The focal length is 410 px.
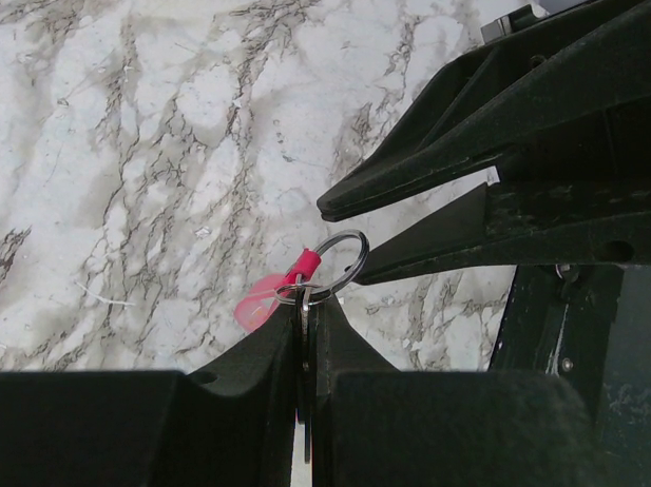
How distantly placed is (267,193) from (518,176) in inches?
8.91

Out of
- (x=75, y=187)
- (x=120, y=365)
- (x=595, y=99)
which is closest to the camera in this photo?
(x=595, y=99)

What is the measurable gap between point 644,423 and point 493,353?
18.4 centimetres

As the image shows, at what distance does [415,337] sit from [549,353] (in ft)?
0.477

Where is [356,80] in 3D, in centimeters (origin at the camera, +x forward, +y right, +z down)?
(41.1, 3.0, -16.2)

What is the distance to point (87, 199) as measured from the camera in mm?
303

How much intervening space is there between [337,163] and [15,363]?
0.923 feet

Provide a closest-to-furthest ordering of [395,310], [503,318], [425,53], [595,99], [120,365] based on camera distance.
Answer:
[595,99]
[120,365]
[395,310]
[503,318]
[425,53]

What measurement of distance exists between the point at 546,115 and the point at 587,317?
39.3 centimetres

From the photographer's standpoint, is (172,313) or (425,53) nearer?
(172,313)

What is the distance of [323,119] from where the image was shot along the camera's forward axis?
386 mm

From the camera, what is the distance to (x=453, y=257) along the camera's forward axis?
131 millimetres

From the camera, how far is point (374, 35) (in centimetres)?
43.5

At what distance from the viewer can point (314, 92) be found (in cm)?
39.1

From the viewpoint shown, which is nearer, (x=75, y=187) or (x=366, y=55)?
(x=75, y=187)

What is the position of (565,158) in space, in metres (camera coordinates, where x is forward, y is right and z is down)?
(0.140, 0.082, -0.029)

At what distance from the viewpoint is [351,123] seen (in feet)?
1.295

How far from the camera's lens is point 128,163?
31.9 centimetres

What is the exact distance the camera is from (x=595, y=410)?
389 millimetres

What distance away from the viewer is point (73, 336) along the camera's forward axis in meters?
0.276

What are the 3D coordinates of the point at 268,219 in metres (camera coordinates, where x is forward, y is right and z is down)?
(0.342, -0.047, -0.019)

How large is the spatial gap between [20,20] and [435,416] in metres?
0.425

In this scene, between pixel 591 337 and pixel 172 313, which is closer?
pixel 172 313
